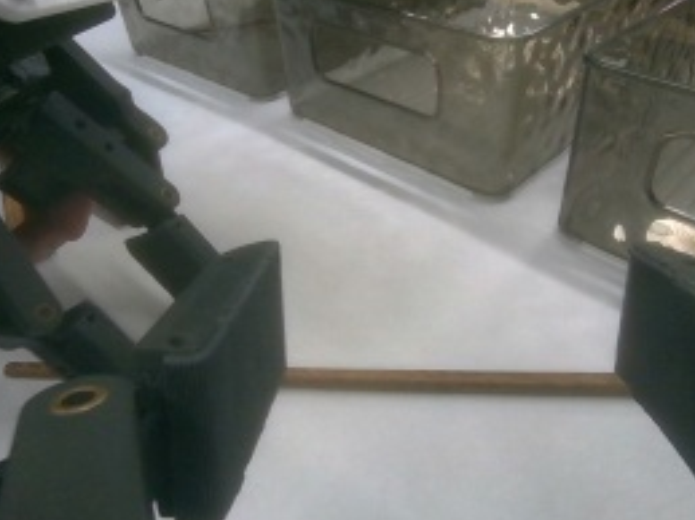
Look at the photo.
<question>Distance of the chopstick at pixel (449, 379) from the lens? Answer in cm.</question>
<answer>About 18.8 cm from the camera.</answer>
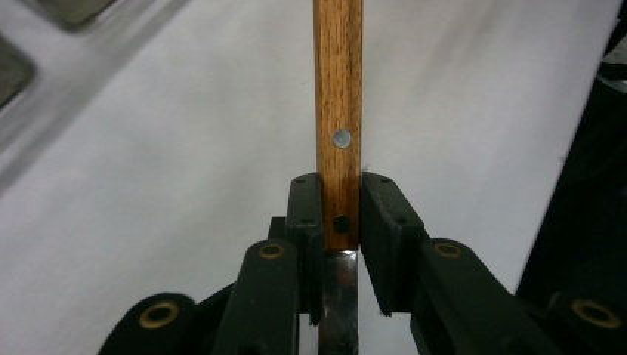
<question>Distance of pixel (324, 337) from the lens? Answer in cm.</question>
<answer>About 9.2 cm from the camera.</answer>
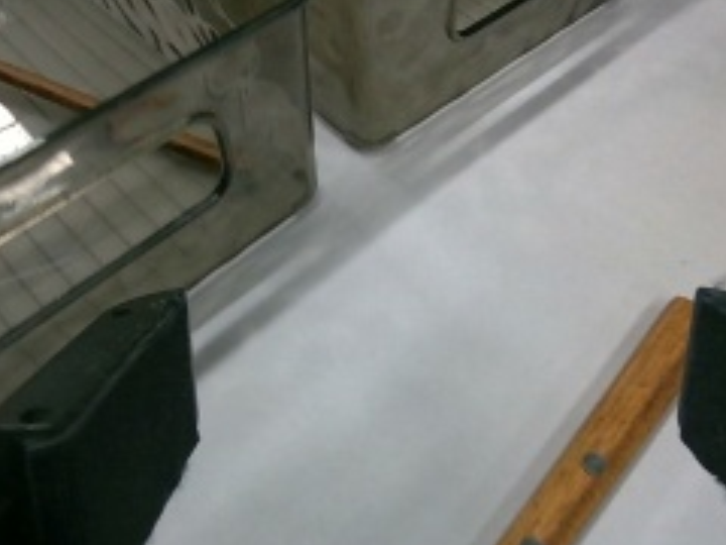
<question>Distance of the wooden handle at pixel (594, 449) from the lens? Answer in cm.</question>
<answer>About 16.3 cm from the camera.</answer>
